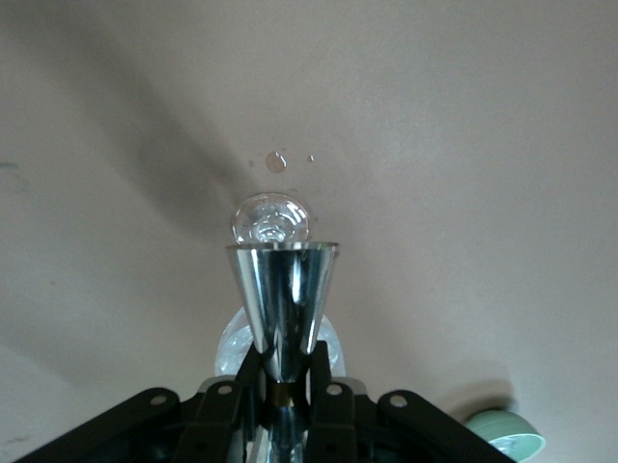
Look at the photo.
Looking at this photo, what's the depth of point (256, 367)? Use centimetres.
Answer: 13.7 centimetres or so.
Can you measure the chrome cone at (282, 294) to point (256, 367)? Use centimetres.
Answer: 3.3 centimetres or so.
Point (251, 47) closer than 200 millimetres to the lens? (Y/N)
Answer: N
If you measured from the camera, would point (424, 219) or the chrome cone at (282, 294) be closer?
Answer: The chrome cone at (282, 294) is closer.
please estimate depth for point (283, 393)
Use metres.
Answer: Maybe 0.137 metres.
